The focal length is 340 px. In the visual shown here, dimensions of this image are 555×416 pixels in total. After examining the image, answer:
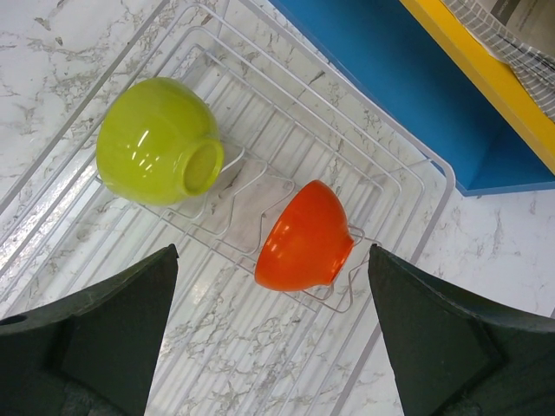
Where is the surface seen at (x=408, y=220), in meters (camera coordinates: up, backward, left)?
(-0.015, -0.444, -0.175)

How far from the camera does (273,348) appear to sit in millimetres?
389

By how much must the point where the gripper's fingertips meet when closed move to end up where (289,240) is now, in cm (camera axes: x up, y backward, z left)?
(-0.5, -12.3, -1.3)

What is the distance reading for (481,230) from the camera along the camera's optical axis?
488mm

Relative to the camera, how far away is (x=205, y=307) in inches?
14.53

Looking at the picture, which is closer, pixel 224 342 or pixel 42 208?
pixel 42 208

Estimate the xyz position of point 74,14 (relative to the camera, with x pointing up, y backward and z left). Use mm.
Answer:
(198, -341, 205)

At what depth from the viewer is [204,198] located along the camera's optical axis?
0.37 m

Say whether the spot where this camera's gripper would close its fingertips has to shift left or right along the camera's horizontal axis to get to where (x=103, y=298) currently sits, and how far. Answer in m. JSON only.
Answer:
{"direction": "left", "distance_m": 0.044}

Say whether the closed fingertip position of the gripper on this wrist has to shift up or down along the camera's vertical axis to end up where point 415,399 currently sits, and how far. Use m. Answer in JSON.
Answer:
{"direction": "down", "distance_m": 0.036}

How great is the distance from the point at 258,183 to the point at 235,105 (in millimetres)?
93

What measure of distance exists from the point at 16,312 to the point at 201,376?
191 mm

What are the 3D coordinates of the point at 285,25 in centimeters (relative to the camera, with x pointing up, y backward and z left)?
(22.3, -41.0, -1.2)

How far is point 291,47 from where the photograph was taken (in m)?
0.41

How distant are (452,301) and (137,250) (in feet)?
1.07

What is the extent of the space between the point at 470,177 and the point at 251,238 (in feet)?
1.05

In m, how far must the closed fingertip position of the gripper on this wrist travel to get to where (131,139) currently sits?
0.16

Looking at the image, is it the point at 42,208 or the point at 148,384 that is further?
the point at 42,208

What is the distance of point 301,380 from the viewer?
0.40 metres

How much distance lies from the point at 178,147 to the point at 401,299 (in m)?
0.20

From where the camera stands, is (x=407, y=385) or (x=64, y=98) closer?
(x=407, y=385)

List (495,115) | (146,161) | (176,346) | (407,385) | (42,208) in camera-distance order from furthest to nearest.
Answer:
(495,115), (176,346), (42,208), (146,161), (407,385)

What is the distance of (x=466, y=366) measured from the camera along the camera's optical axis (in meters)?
0.07

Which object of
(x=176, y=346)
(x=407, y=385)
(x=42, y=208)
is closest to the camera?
(x=407, y=385)

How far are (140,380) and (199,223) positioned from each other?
0.27 metres

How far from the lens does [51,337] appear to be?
0.217ft

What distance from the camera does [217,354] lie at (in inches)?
14.60
